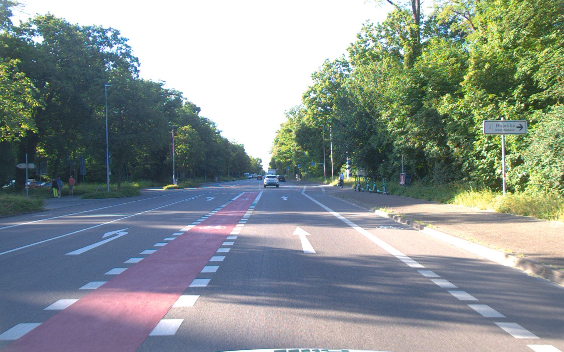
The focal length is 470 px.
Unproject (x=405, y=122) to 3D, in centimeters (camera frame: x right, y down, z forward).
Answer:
(708, -288, 2822)

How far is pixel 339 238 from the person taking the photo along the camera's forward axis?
1165 centimetres

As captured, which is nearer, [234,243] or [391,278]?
[391,278]

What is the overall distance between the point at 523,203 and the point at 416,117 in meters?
10.1

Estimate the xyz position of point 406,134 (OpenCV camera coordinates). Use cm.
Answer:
(709, -221, 2810)

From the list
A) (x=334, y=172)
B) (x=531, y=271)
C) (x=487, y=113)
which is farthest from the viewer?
(x=334, y=172)

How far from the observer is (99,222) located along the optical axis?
53.5 ft

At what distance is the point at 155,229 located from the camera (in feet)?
45.0

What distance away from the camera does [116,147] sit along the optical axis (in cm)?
3822

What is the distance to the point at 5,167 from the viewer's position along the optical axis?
1492 inches

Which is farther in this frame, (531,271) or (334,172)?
(334,172)

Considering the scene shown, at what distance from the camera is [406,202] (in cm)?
2273

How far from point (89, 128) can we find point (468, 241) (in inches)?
1399

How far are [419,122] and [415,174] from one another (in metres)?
7.57

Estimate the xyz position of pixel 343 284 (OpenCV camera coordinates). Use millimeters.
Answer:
(807, 1507, 6722)

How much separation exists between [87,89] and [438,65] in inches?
1179

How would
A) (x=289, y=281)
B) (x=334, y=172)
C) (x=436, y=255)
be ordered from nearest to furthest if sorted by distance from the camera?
(x=289, y=281)
(x=436, y=255)
(x=334, y=172)

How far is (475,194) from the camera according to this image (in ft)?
62.5

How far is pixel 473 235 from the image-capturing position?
1140 centimetres

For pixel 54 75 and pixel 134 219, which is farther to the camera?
pixel 54 75

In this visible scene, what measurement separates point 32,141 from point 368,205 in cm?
3276

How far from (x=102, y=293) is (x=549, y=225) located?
10865mm

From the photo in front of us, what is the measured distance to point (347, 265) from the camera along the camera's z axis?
8328 millimetres
